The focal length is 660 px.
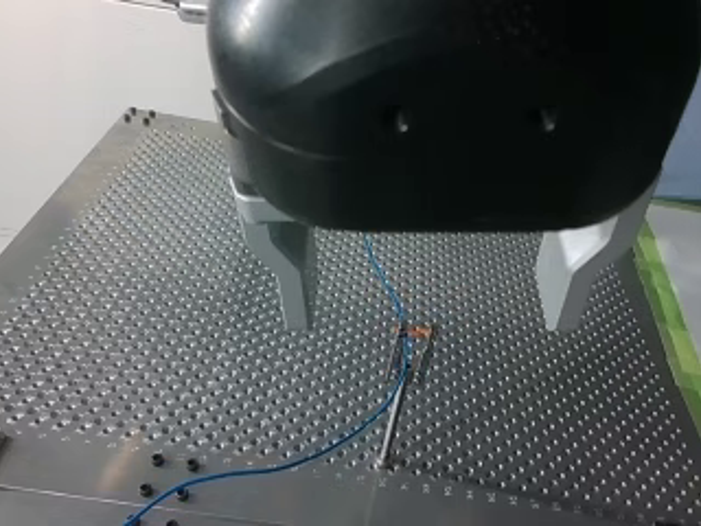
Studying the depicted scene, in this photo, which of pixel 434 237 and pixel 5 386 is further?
pixel 434 237

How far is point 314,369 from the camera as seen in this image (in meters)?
0.694

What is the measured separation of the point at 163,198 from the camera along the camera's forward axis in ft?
3.014

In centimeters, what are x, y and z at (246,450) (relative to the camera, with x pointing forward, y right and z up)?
(60.1, -9.4, -16.9)

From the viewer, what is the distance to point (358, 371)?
27.50 inches

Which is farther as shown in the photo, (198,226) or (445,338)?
(198,226)

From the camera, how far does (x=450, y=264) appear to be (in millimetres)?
880

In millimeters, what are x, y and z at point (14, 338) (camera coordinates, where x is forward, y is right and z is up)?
(678, -333, -75)

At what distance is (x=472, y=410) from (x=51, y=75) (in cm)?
135.4

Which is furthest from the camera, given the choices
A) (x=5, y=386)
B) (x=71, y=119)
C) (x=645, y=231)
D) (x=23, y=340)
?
(x=71, y=119)

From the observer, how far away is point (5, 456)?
22.35 inches

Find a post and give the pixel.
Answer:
[397, 395]

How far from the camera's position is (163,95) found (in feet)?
5.190

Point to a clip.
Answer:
(415,332)

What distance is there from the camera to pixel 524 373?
28.64 inches

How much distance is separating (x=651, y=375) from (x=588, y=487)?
0.664 ft

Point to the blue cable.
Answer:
(380, 268)

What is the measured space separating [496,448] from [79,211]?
590 millimetres

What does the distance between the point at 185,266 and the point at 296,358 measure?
0.199m

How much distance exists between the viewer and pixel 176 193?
0.933 metres
